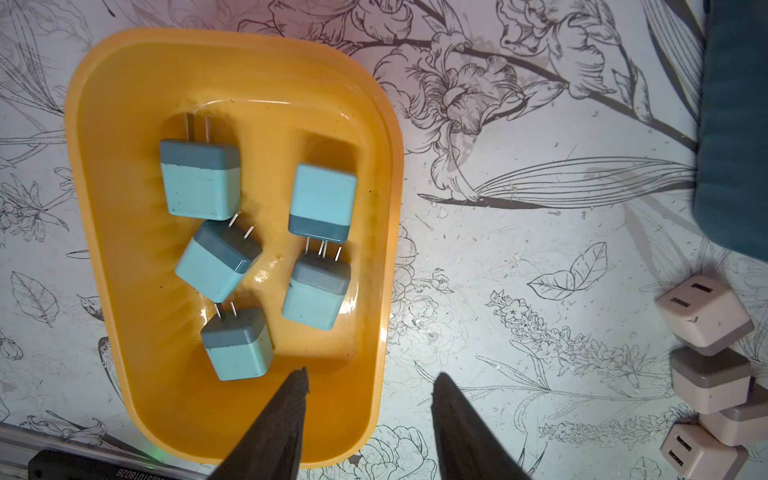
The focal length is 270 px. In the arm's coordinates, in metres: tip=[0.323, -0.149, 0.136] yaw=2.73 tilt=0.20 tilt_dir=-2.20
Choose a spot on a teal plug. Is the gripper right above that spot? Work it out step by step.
Teal plug: at (198, 165)
Going straight down, the gripper lands at: (366, 259)
Error right in the image ≈ -0.105 m
Error up in the image ≈ 0.069 m
Image right, in the arm's axes = (cos(yaw), sin(yaw)) = (cos(2.73), sin(2.73)) = (-0.916, 0.400)
Image up, in the arm's axes = (-sin(yaw), cos(yaw)) = (-0.400, -0.916)
Move = error right × image right + error up × image up = -0.105 × (-0.916, 0.400) + 0.069 × (-0.400, -0.916) = (0.069, -0.105) m
Target = tip + move = (0.323, -0.149) + (0.069, -0.105) = (0.392, -0.254) m
Distance to move = √(0.069² + (-0.105)²) = 0.126 m
Lined up (within 0.02 m)? 0.126 ≥ 0.02, so no
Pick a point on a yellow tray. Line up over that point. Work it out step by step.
Yellow tray: at (294, 102)
Going straight down, the gripper lands at: (366, 259)
Error right in the image ≈ -0.049 m
Error up in the image ≈ 0.106 m
Image right, in the arm's axes = (cos(yaw), sin(yaw)) = (cos(2.73), sin(2.73)) = (-0.916, 0.400)
Image up, in the arm's axes = (-sin(yaw), cos(yaw)) = (-0.400, -0.916)
Move = error right × image right + error up × image up = -0.049 × (-0.916, 0.400) + 0.106 × (-0.400, -0.916) = (0.002, -0.117) m
Target = tip + move = (0.323, -0.149) + (0.002, -0.117) = (0.325, -0.266) m
Distance to move = √(0.002² + (-0.117)²) = 0.117 m
Lined up before moving (within 0.02 m)? 0.117 ≥ 0.02, so no
